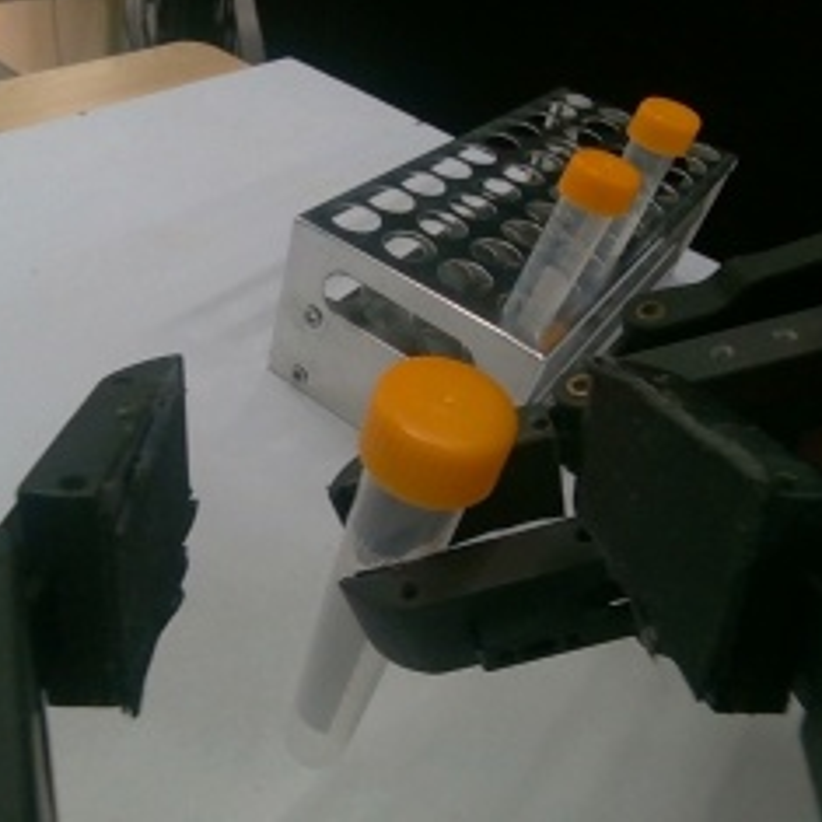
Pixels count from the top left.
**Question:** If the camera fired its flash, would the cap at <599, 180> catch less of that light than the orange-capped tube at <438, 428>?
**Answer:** Yes.

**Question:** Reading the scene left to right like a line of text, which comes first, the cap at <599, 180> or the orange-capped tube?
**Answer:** The orange-capped tube.

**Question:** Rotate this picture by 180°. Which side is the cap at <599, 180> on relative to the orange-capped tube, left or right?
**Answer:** Left.

